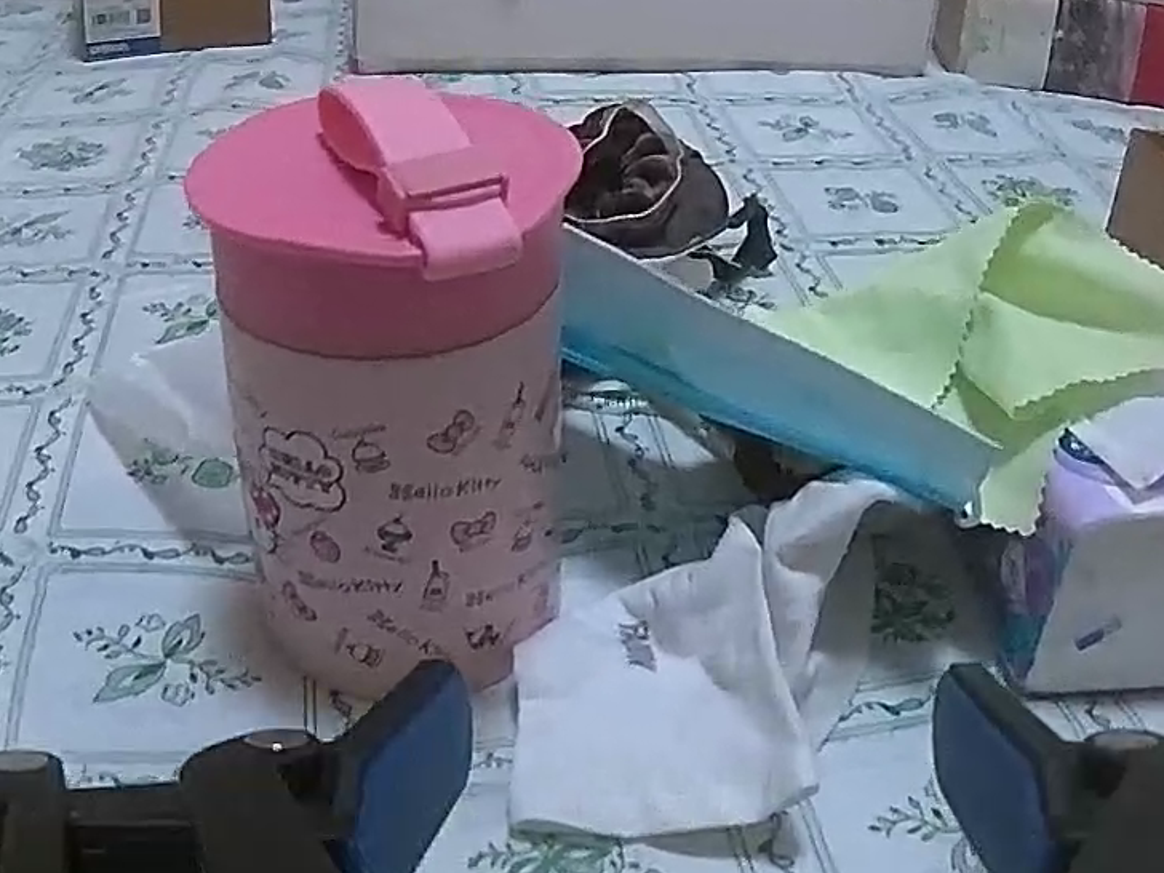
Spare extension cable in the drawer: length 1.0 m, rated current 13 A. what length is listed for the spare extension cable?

The spare extension cable is listed as 1.0 m long.

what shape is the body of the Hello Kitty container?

Roughly cylindrical, slightly tapered

depth of the pink lidded plastic cup at <390, 373>
Use inches.

9.7

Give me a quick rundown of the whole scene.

A gripper with blue-padded fingers faces a cluttered table covered in a floral-patterned tablecloth. A pink Hello Kitty container with a strap on its lid stands on the left, with a white cloth, a long blue and white item, a light green cloth and a dark bundled fabric item nearby. Some boxes sit along the back and right side.

What is the distance between the camera and the crumpled white cloth at <688, 693>, in inches?

12.1

Can the hand, opened 7 inches, get around the pink lidded plastic cup at <390, 373>?

Yep.

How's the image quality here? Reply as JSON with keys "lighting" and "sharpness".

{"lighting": "indoor, a bit dim but usable", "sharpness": "slightly soft and grainy"}

